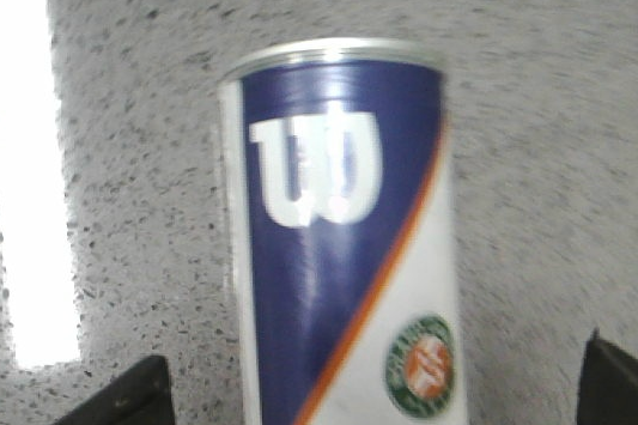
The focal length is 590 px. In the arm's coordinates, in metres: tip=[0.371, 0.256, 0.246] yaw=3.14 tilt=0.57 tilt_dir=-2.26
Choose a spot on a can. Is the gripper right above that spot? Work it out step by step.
Can: pixel (336, 149)
Going straight down, the gripper lands at: (317, 362)
Error right in the image ≈ 0.004 m
Error up in the image ≈ 0.056 m
Image right, in the arm's axes = (cos(yaw), sin(yaw)) = (cos(3.14), sin(3.14)) = (-1.000, 0.002)
Image up, in the arm's axes = (-sin(yaw), cos(yaw)) = (-0.002, -1.000)
Move = error right × image right + error up × image up = 0.004 × (-1.000, 0.002) + 0.056 × (-0.002, -1.000) = (-0.004, -0.056) m
Target = tip + move = (0.371, 0.256) + (-0.004, -0.056) = (0.367, 0.200) m
Distance to move = √((-0.004)² + (-0.056)²) = 0.056 m
Lined up (within 0.02 m)? 0.056 ≥ 0.02, so no
